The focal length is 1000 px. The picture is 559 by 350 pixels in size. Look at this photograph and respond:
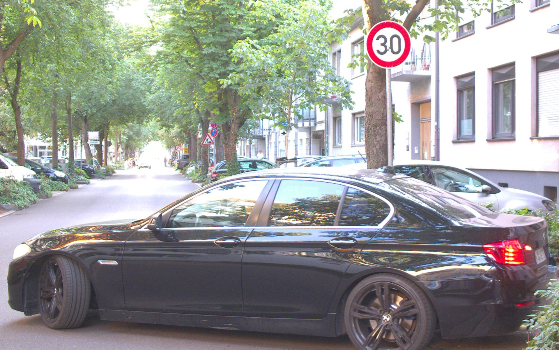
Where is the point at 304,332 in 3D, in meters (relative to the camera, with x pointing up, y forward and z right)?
(-1.23, 7.73, 0.21)

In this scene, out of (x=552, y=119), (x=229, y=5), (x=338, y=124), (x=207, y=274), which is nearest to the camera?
(x=207, y=274)

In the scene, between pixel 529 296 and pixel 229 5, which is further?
pixel 229 5

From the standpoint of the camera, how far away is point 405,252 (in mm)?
7369

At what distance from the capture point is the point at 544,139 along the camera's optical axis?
76.7ft

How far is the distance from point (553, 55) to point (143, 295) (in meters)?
17.0

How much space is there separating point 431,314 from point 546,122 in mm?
17288

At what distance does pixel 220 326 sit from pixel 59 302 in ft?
5.49

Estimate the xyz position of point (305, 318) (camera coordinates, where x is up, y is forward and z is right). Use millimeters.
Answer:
(-1115, 7650, 212)

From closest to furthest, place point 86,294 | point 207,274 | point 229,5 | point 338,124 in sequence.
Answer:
point 207,274, point 86,294, point 229,5, point 338,124

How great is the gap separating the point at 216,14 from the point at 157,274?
29419mm

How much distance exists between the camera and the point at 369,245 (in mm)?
7534

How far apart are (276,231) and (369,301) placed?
95 centimetres

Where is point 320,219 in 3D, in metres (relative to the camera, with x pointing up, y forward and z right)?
(-0.45, 9.32, 0.40)

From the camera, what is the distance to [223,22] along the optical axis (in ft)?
124

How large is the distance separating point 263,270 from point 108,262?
4.68 feet

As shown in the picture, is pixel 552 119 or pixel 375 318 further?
pixel 552 119

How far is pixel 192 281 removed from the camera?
26.7 ft

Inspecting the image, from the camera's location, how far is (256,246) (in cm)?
788

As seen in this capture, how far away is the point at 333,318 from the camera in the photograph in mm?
7593

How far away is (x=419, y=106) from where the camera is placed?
3546cm

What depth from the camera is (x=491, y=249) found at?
7.23m

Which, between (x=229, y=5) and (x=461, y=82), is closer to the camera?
(x=461, y=82)
